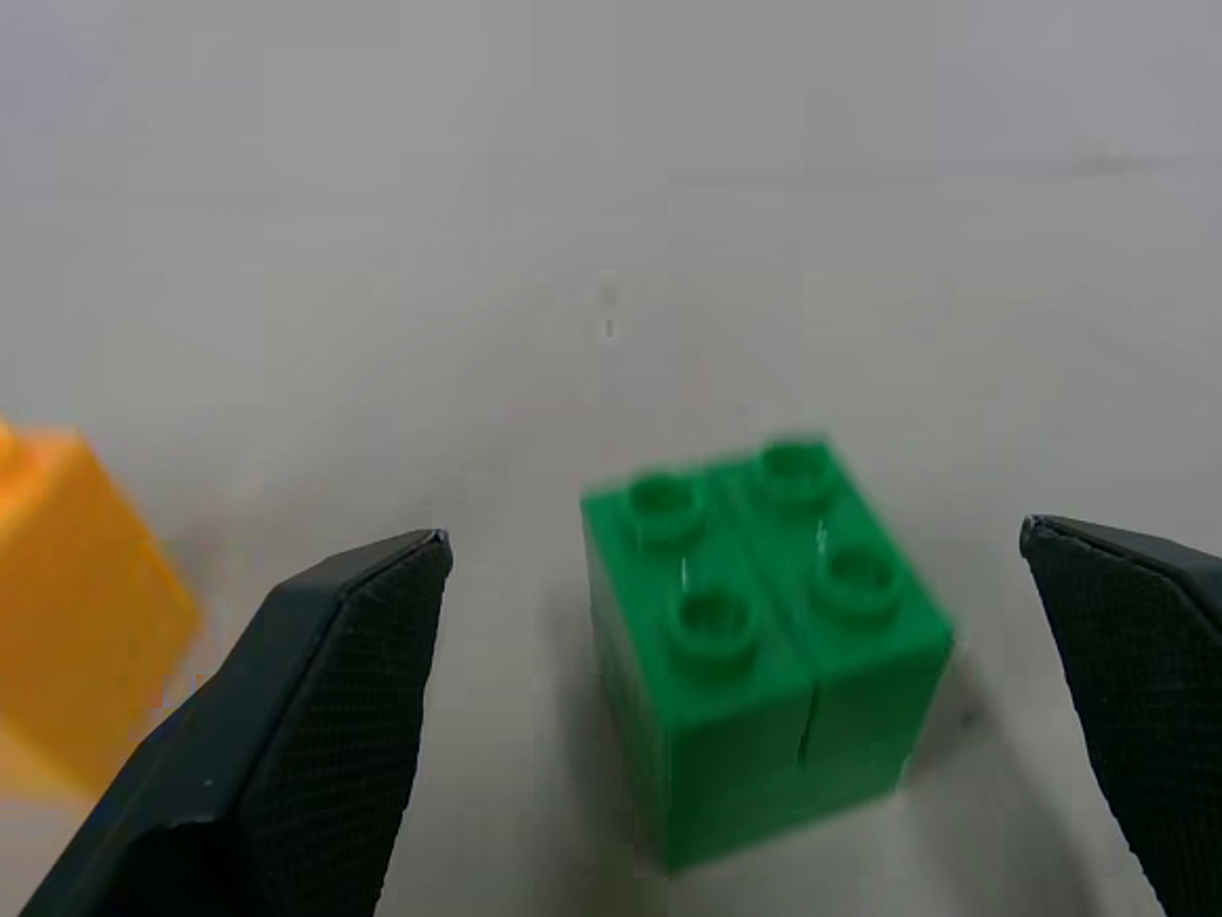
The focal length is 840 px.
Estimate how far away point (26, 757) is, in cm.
10.6
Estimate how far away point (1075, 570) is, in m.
0.09
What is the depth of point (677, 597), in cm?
9.4
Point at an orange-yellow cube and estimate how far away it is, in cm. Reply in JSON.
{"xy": [68, 614], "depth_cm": 10.7}
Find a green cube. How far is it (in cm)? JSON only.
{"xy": [757, 635], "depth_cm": 9.0}
